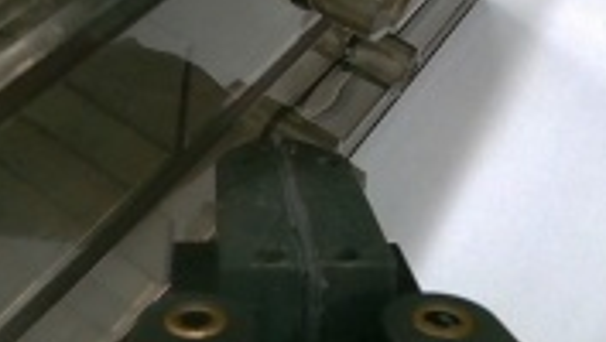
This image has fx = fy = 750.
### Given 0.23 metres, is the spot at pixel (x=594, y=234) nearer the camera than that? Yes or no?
yes

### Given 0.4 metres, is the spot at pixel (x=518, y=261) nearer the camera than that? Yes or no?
yes

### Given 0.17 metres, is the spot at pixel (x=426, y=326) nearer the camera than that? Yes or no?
yes

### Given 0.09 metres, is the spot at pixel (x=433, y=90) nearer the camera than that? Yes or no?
no

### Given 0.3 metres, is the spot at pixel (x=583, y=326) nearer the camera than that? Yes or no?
yes

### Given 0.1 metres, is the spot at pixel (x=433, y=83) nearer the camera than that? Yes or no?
no

